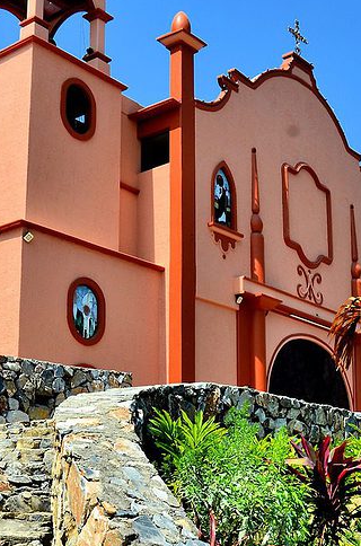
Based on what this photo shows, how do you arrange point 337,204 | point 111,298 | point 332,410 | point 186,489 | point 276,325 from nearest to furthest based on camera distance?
1. point 186,489
2. point 332,410
3. point 111,298
4. point 276,325
5. point 337,204

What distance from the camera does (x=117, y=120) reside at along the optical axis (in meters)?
13.8

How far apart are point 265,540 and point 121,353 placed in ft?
23.1

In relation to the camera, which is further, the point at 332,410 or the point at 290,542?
the point at 332,410

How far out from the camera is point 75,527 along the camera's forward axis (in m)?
4.45

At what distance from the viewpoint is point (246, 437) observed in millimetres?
6494

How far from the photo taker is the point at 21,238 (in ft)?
37.3

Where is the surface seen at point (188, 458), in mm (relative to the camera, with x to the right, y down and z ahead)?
(61, 1282, 5832)

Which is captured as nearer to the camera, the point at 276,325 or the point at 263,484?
the point at 263,484

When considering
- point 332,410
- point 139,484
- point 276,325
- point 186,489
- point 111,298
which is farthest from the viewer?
point 276,325

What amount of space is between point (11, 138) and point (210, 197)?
3.46m

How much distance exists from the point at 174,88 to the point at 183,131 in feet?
2.48

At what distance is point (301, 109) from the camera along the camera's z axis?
17383 mm

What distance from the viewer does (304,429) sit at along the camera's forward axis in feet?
27.8

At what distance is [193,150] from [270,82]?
3471mm

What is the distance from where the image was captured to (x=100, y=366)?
473 inches

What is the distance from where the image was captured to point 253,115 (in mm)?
15809

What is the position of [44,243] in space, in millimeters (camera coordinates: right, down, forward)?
(-1837, -396, 11657)

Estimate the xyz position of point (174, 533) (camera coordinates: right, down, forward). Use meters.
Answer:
(-0.03, 1.21, 3.88)

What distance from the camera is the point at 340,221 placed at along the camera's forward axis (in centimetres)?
1780

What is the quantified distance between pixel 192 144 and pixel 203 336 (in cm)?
302

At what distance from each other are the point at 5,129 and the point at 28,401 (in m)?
4.62

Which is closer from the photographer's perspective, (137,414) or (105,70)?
(137,414)
